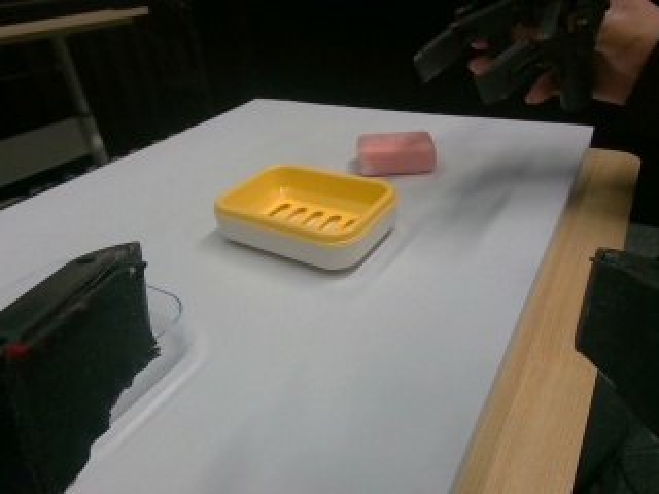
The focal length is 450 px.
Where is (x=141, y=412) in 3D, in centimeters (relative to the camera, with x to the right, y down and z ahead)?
(-9.9, 8.7, 23.1)

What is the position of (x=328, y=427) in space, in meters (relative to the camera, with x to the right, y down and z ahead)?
(-0.001, 0.088, 0.217)

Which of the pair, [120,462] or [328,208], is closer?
[120,462]

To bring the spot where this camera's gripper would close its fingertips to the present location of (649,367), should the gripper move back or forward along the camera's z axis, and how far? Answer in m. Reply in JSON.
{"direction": "back", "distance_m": 0.038}

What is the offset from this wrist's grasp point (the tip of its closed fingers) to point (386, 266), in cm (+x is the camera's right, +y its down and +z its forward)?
(3.3, 0.7, 21.0)

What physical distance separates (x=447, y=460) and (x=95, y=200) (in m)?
0.425

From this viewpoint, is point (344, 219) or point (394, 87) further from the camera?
point (394, 87)

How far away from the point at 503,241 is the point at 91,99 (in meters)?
1.776

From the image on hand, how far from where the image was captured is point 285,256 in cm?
33.1

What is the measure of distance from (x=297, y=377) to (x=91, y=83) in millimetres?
1794

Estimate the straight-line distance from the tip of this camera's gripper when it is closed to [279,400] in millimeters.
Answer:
143

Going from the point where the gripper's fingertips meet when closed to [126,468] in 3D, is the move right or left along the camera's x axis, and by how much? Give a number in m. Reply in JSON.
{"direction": "left", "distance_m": 0.102}

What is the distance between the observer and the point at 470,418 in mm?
215

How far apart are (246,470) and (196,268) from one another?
0.580 ft

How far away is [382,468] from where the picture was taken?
0.197 metres

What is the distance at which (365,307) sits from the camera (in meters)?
0.288

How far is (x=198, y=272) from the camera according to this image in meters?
0.337

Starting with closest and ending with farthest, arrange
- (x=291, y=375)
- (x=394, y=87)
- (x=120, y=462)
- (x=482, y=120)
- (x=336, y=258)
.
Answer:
(x=120, y=462), (x=291, y=375), (x=336, y=258), (x=482, y=120), (x=394, y=87)

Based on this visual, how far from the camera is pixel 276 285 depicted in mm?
317

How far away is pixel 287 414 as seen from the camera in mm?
224

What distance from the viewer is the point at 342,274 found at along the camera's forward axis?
12.59 inches

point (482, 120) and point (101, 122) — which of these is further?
point (101, 122)

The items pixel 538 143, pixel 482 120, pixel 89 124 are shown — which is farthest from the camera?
pixel 89 124

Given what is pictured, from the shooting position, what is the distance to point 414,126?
57.8 centimetres

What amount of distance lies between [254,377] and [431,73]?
0.925 feet

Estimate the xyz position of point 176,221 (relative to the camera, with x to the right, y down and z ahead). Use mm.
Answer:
(-142, -24, 410)

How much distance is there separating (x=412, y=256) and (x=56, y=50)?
169.1 cm
